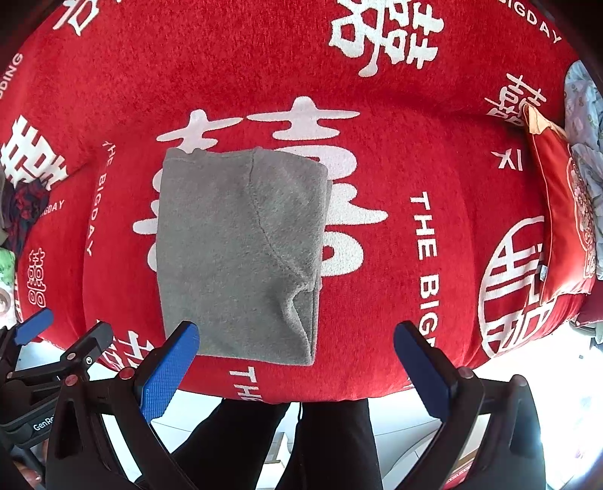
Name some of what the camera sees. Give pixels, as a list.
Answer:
- red cushion (565, 219)

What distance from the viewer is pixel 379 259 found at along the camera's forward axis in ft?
0.96

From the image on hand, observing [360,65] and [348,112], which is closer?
[360,65]

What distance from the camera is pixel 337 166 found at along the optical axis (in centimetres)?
31.4

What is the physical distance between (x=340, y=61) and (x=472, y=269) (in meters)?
0.39

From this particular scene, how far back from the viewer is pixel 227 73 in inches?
10.09

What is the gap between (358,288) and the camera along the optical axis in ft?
0.95

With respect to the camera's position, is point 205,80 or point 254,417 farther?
point 254,417

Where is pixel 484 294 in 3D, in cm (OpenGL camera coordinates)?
(32.0, -6.5, -29.8)

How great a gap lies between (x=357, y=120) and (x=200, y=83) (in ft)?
0.86

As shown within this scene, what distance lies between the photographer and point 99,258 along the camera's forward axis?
33.0 cm

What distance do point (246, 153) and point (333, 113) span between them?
17.1 centimetres

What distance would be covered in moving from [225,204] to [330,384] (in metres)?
0.28

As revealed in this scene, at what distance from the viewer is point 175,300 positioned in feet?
0.84

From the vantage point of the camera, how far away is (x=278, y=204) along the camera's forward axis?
259 millimetres

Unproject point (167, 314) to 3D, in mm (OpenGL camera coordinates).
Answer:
(-167, -75, -259)

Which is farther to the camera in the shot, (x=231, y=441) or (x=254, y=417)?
(x=254, y=417)

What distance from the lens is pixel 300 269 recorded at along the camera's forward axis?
0.25 m
